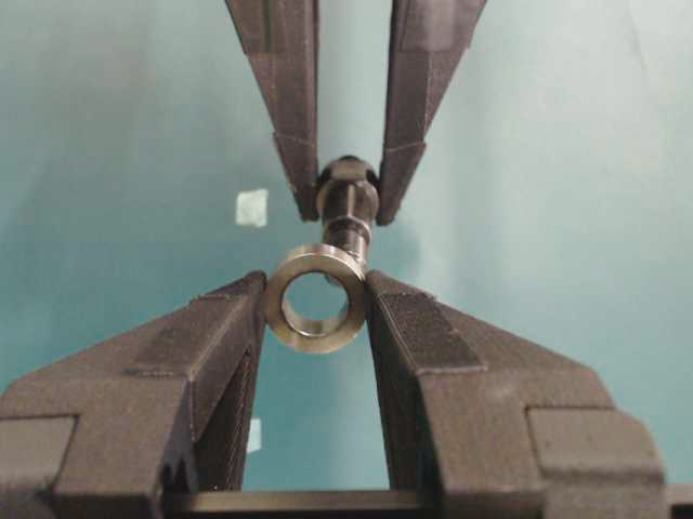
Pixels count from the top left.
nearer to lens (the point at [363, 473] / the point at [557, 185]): the point at [363, 473]
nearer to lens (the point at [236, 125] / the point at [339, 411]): the point at [339, 411]
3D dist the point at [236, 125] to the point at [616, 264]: 16.4 cm
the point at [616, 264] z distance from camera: 27.5 cm
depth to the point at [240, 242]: 26.1 cm
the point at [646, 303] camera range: 26.9 cm
